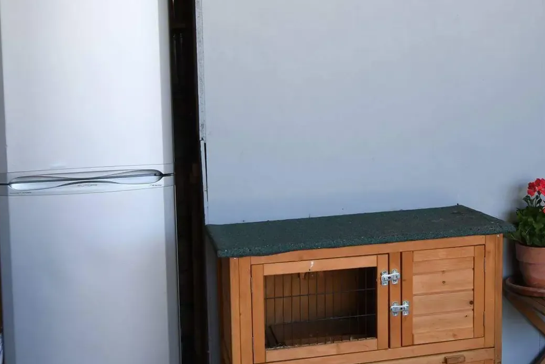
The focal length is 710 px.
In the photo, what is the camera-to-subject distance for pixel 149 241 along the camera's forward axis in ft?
8.73

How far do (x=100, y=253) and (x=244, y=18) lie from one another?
3.27ft

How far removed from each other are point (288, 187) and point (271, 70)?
16.6 inches

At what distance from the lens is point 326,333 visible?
2.45 meters

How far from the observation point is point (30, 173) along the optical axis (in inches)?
101

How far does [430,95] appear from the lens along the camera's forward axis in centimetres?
261

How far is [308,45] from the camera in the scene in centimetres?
250

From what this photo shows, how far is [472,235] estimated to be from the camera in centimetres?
227

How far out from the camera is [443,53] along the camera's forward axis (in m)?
2.60

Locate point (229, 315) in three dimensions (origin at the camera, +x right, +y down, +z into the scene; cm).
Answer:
(-13, 41, 224)

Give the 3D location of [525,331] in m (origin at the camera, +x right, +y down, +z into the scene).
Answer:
(1.01, 0.59, 2.82)

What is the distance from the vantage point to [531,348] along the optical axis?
2.84 metres

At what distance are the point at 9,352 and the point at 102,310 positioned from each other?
0.36 metres

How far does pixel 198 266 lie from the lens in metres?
3.07

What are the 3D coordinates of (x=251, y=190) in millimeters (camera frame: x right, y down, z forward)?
(-75, 27, 2525)

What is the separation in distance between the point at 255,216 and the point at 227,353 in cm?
48

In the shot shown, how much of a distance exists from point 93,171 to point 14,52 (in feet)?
1.63

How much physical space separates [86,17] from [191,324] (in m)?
1.61
